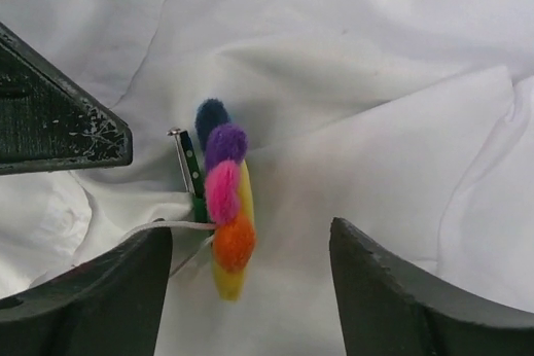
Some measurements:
Sideways adjustment for the brooch located at x=224, y=201?
=> Left by 0.7 cm.
